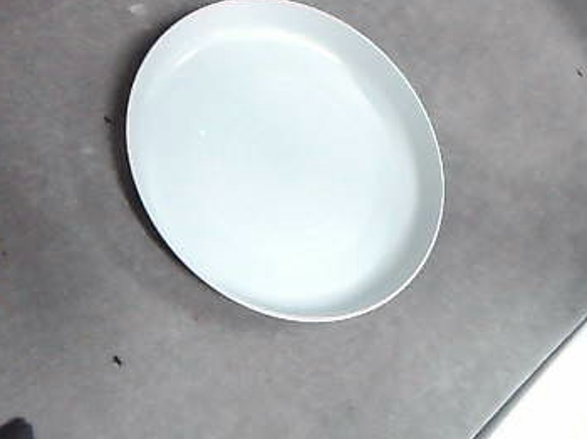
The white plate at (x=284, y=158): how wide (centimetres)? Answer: That'd be about 18.7 centimetres.
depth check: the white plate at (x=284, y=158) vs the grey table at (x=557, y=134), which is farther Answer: The grey table is further away.
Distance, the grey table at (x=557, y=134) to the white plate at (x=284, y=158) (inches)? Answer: It comes to 8.5 inches.
